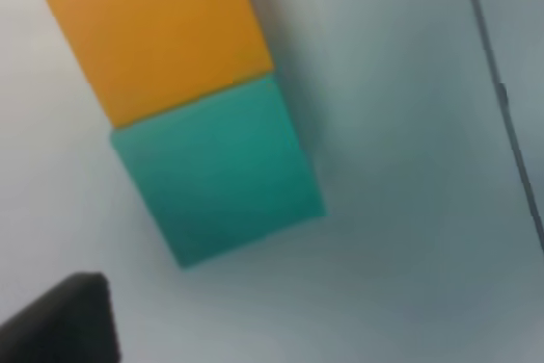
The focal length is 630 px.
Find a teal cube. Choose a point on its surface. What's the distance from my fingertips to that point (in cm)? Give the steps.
Where the fingertips would meet: pixel (347, 291), depth ≈ 12.0 cm
Teal cube: pixel (218, 166), depth ≈ 16.1 cm
Ahead = object depth − fingertip depth = 16.1 − 12.0 = 4.1 cm
Right of the fingertips ≈ -3.2 cm
Down from the fingertips ≈ -2.1 cm
Distance = √(ahead² + right² + down²) = √(4.1² + (-3.2)² + (-2.1)²) = 5.6 cm
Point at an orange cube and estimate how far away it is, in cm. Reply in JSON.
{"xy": [148, 0], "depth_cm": 14.4}
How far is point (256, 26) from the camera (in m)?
0.150
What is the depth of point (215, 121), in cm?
15.6
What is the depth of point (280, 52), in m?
0.181
